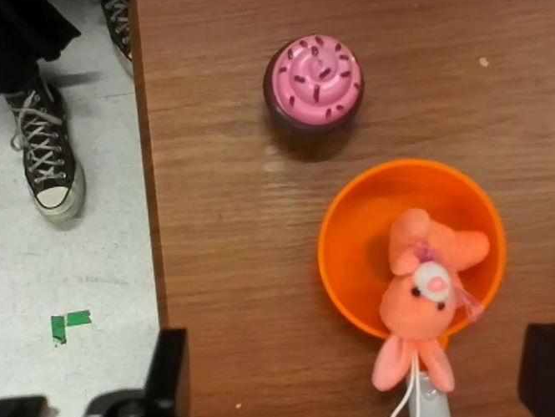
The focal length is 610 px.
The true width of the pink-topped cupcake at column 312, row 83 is 0.049 m.
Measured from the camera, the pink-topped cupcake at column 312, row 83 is 0.289 m away.
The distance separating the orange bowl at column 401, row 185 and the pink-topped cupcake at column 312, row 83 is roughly 0.071 m.
